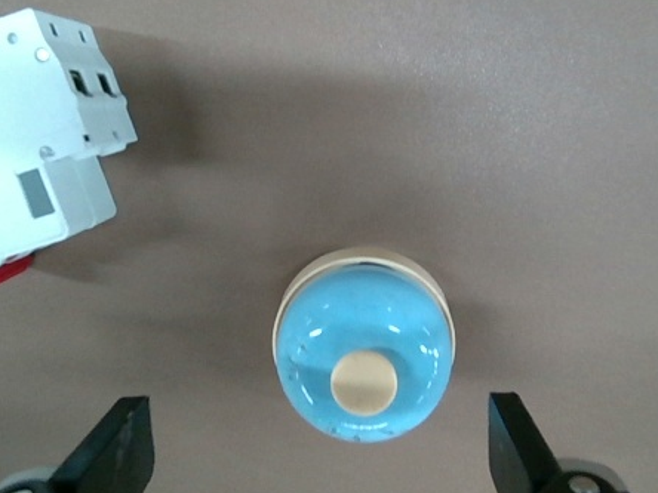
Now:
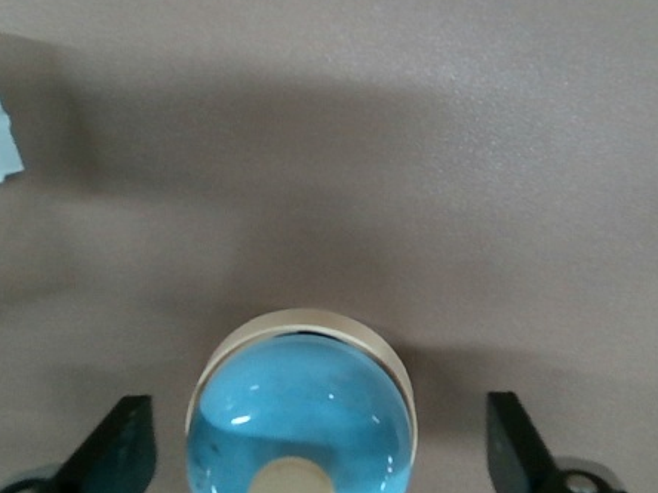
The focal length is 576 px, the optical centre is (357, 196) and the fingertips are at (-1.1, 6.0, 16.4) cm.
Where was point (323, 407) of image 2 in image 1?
[384, 316]
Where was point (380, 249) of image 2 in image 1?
[422, 198]
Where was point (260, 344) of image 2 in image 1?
[330, 272]
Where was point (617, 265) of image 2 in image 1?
[614, 208]
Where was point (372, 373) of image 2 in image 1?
[420, 293]
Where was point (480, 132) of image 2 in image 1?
[502, 102]
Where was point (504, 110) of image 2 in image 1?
[521, 83]
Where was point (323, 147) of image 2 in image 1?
[376, 116]
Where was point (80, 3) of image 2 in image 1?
[181, 6]
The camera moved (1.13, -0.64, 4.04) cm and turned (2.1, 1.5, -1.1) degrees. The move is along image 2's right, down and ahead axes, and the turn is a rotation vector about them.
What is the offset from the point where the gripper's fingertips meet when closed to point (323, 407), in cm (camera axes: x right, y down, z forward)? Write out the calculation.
Match in image 1: (384, 316)
Lens distortion: small
With the camera's turn undone = (384, 316) rotated by (-2.1, -1.5, 1.1) degrees = (367, 338)
Parallax in y = 338 - 407 = -69 px
Pixels from centre = 338 - 196 = 142 px
Depth = (focal length * move down - pixels from centre * move ahead) / parallax = (576 * (-0.64) - 142 * 4.04) / (-69) = (-368.64 - 573.68) / (-69) = -942.32 / (-69) = 13.7 cm
Right of the camera = (x - centre x) * depth / focal length = (323 - 357) * 13.7 / 576 = -0.8 cm
Down from the camera = (y - centre y) * depth / focal length = (407 - 196) * 13.7 / 576 = 5.0 cm
Offset = (right, down, depth) - fingertips = (-0.8, 5.0, 13.7) - (-1.1, 6.0, 16.4) = (0.3, -1.0, -2.7) cm
Is that point where the fingertips would close? maybe
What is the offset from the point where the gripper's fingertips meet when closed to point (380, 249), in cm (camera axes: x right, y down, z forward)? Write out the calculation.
Match in image 1: (422, 198)
Lens distortion: small
With the camera's turn undone = (422, 198) rotated by (-2.1, -1.5, 1.1) degrees = (407, 220)
Parallax in y = 220 - 249 = -29 px
Pixels from centre = 220 - 196 = 24 px
Depth = (focal length * move down - pixels from centre * move ahead) / parallax = (576 * (-0.64) - 24 * 4.04) / (-29) = (-368.64 - 96.96) / (-29) = -465.6 / (-29) = 16.1 cm
Right of the camera = (x - centre x) * depth / focal length = (380 - 357) * 16.1 / 576 = 0.6 cm
Down from the camera = (y - centre y) * depth / focal length = (249 - 196) * 16.1 / 576 = 1.5 cm
Offset = (right, down, depth) - fingertips = (0.6, 1.5, 16.1) - (-1.1, 6.0, 16.4) = (1.7, -4.5, -0.3) cm
Is that point where the fingertips would close? no
